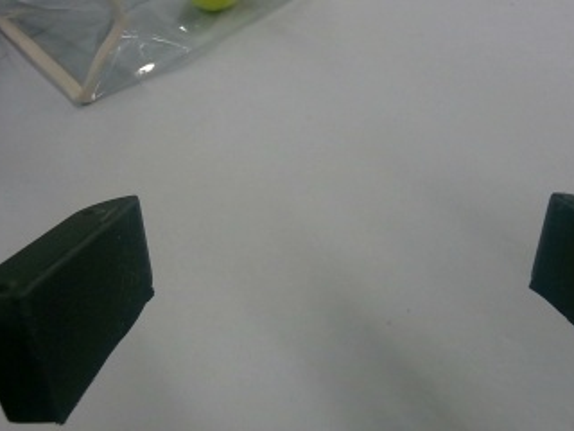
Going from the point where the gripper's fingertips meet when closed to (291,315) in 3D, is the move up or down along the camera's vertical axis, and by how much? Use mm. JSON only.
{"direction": "down", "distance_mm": 36}

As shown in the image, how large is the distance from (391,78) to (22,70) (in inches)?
11.32

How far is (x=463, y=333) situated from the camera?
157 mm

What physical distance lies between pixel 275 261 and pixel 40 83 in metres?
0.249

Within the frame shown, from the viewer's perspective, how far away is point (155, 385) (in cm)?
16.4

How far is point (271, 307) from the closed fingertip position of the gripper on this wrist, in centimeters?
7.6

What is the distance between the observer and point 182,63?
0.299 meters

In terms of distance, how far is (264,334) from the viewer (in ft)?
0.554

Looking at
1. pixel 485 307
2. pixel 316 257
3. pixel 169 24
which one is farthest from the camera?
pixel 169 24

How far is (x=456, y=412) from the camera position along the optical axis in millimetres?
141

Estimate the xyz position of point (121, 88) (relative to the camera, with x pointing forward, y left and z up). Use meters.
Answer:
(0.287, 0.119, 0.091)

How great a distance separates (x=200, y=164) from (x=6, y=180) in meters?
0.121

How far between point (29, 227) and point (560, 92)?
322 millimetres

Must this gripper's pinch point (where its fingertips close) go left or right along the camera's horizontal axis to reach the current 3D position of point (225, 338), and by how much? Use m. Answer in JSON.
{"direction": "left", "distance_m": 0.043}

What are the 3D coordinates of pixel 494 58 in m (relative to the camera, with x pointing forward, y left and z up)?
(0.255, -0.141, 0.107)

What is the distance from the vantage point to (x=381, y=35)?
288 mm

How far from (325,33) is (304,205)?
166mm

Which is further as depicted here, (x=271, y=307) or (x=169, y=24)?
(x=169, y=24)

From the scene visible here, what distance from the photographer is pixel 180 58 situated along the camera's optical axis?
0.303 m

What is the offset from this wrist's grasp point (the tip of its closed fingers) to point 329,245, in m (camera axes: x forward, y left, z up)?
(0.079, -0.004, -0.006)

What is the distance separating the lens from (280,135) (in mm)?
240

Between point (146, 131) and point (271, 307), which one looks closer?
point (271, 307)

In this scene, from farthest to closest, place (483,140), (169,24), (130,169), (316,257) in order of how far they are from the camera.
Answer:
(169,24) > (130,169) > (483,140) > (316,257)

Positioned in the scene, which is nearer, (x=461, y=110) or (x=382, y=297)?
(x=382, y=297)

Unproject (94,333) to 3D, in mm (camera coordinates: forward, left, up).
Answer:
(71, 34, -21)

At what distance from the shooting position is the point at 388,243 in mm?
186
